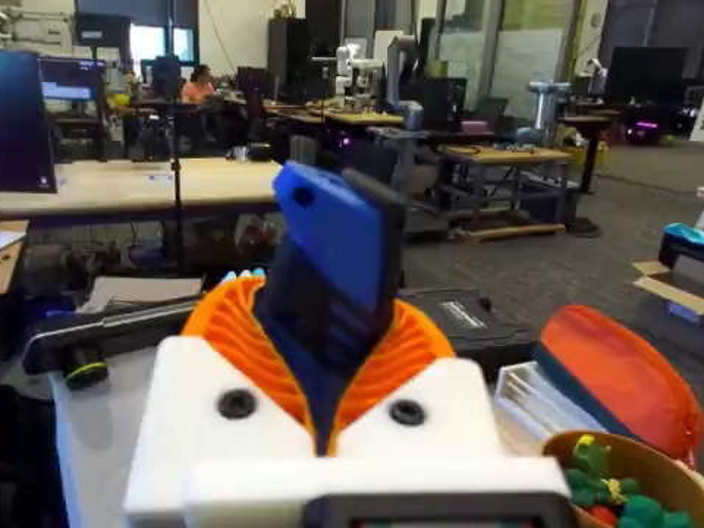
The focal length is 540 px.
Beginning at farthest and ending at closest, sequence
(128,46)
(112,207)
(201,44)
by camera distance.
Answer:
(201,44) > (128,46) > (112,207)

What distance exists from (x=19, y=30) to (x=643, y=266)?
5.159m

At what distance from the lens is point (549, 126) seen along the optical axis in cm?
435.2

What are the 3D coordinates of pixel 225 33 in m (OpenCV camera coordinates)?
(-1.308, -2.382, 5.404)

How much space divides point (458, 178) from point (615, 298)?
67.33 inches

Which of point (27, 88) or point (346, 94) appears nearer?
point (27, 88)

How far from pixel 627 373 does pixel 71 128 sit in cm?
407.4

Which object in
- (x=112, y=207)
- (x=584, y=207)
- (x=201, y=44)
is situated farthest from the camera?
(x=584, y=207)

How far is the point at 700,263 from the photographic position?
10.403ft

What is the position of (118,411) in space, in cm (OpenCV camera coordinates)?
(-12.8, 8.1, 28.6)

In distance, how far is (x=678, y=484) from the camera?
1.715 ft

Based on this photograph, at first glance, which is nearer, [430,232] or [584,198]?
[430,232]

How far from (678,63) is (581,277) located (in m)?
4.076

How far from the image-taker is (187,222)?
2.544m

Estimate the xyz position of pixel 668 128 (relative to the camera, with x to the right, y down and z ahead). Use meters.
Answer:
(3.799, -1.643, 6.734)

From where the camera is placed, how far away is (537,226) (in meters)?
4.874

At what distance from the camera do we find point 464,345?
802 mm

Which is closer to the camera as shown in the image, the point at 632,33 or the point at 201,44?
the point at 201,44

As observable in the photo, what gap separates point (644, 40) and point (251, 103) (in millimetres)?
4781

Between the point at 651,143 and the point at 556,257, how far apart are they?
136.40 inches

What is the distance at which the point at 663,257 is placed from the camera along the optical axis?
339.0 cm

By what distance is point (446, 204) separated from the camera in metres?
4.884

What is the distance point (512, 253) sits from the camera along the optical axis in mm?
4391
